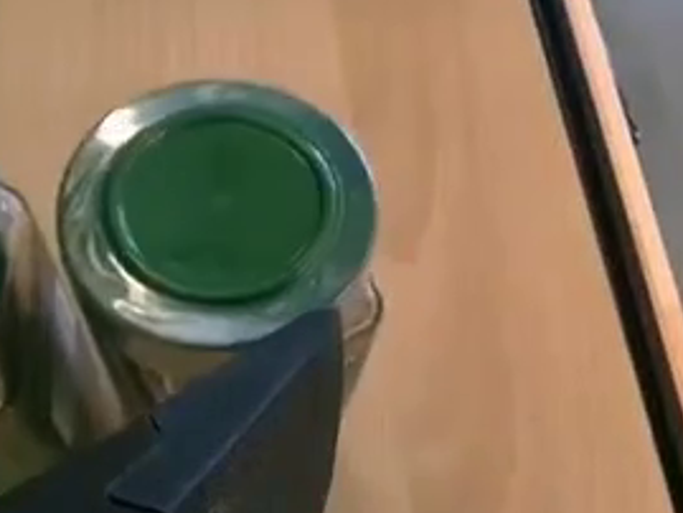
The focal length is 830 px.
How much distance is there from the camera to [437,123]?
0.851 feet

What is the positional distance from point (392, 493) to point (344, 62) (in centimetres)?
13.5

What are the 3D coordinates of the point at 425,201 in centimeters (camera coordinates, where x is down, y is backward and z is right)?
(-1.7, -24.6, 2.6)

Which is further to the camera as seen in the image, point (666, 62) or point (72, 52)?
point (666, 62)

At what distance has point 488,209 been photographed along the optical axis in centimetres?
24.8

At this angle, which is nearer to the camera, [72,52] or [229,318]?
[229,318]

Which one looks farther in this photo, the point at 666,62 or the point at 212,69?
the point at 666,62

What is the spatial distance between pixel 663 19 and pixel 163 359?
1.546 m

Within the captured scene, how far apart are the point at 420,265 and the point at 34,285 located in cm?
12.9

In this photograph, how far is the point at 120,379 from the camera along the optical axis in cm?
13.3

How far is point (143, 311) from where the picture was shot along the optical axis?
0.115m

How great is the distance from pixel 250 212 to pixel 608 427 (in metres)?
0.143

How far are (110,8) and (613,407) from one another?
194mm

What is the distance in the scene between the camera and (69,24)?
10.27 inches

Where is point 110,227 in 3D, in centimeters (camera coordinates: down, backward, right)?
(-0.4, -11.8, -3.1)

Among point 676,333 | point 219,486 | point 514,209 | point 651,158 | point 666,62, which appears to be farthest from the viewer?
point 666,62

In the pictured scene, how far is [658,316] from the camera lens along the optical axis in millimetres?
269

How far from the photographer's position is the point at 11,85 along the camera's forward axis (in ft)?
0.819

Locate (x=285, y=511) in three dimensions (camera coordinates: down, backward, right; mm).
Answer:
(25, -85, -5)

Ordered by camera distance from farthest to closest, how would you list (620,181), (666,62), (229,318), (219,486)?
(666,62), (620,181), (229,318), (219,486)

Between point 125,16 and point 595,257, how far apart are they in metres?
0.164

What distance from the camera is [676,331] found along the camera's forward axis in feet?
0.894

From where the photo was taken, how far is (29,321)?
129 millimetres
